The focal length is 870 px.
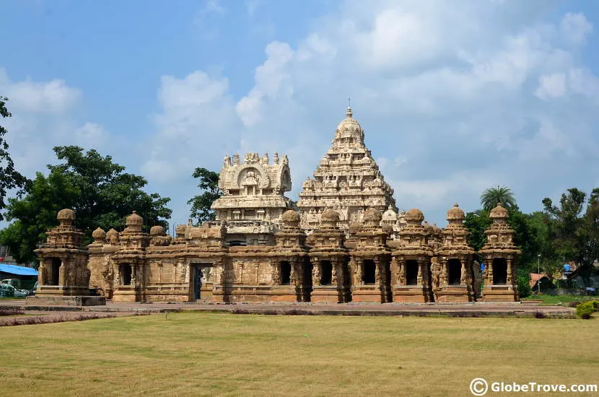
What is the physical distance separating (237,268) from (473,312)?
23.0 meters

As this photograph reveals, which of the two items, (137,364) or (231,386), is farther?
(137,364)

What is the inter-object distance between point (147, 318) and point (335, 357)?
18.3 m

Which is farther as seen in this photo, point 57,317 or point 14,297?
point 14,297

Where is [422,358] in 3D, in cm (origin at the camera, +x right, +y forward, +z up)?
(350, 2477, -455)

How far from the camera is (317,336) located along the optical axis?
1250 inches

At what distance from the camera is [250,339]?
3061cm

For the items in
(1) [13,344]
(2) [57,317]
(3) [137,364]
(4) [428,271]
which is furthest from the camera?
(4) [428,271]

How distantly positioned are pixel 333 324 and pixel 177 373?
53.7ft

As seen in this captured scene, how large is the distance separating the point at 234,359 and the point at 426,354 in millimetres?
5721

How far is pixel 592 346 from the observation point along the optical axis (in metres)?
27.5

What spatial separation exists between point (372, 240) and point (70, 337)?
3111 centimetres

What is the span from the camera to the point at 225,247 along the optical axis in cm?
6166

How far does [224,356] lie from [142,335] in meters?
7.78

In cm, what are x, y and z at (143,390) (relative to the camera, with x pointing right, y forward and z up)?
(-348, 1936, -428)

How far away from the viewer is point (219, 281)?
60562 mm

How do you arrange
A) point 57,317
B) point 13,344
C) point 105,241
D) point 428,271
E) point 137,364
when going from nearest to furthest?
1. point 137,364
2. point 13,344
3. point 57,317
4. point 428,271
5. point 105,241

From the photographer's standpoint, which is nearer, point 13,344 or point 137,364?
point 137,364

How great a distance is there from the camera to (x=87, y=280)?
193ft

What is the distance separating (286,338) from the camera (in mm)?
31141

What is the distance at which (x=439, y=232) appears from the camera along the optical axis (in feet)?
217

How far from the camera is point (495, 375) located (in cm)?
2111

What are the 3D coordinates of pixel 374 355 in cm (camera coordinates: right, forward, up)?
(219, 2555, -461)
